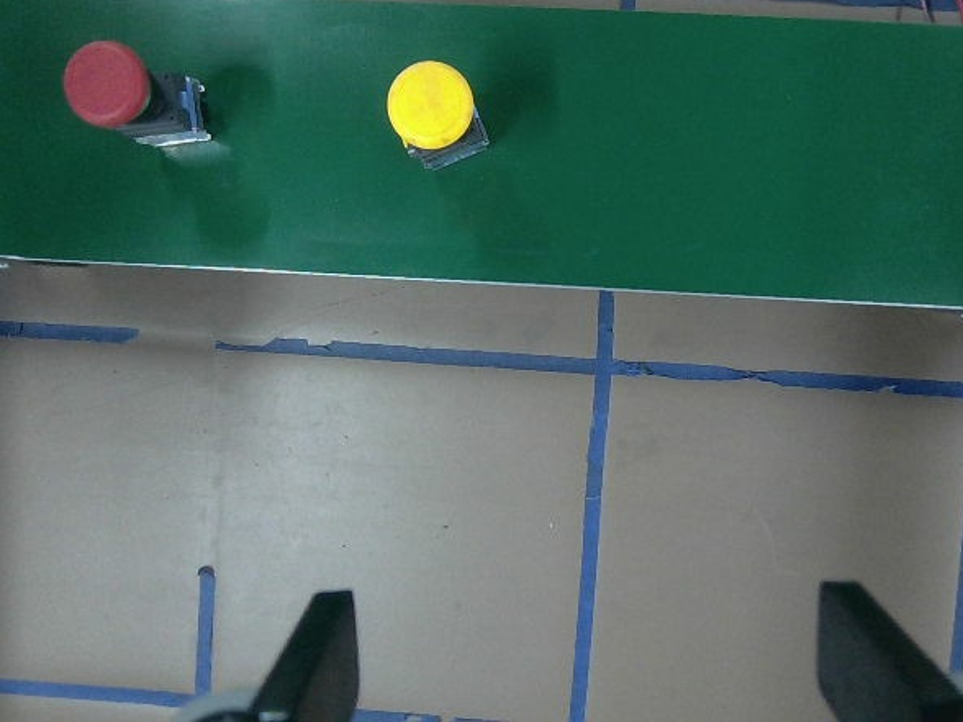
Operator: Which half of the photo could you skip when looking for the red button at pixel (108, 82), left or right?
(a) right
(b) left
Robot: a
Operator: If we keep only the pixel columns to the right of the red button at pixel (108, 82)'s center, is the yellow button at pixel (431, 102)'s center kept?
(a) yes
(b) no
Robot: a
